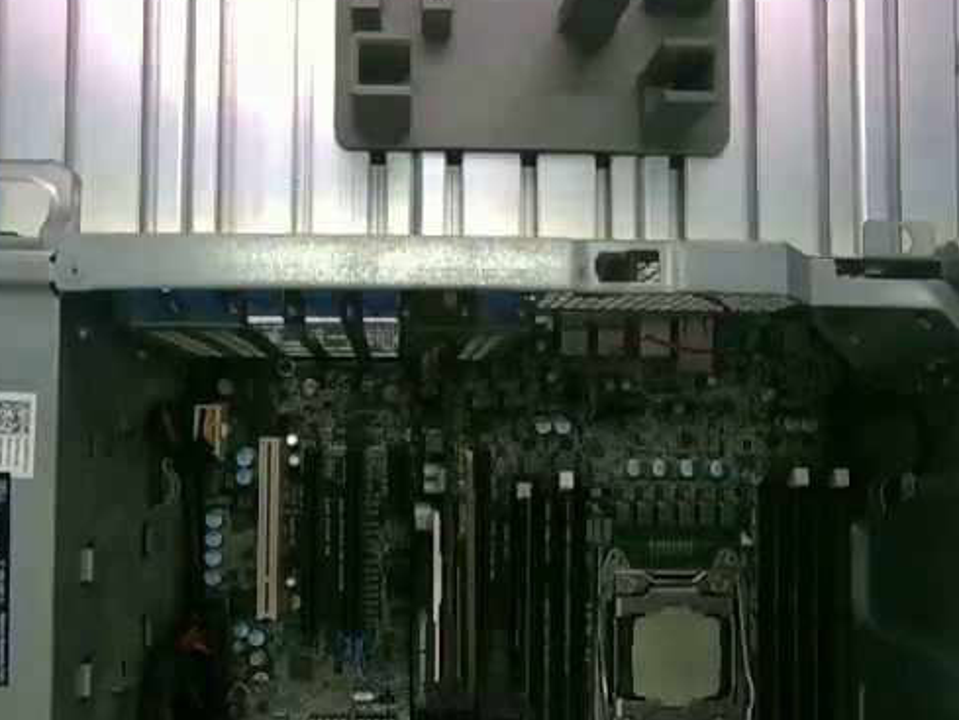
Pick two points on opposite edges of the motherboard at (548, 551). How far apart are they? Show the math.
True size ≈ 27.9 cm
Endpoints: (198, 567), (762, 542)
Size in pixels = √((762 − 198)² + (567 − 542)²) = 565 px
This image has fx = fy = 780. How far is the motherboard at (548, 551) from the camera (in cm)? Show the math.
Distance = focal length × true size / size in pixels = 780 × 27.9 / 565 = 38.5 cm
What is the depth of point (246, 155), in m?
0.404
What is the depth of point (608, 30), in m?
0.401
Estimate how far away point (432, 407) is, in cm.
38.6
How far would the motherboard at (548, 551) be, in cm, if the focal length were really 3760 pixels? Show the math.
Distance = focal length × true size / size in pixels = 3760 × 27.9 / 565 = 185.7 cm
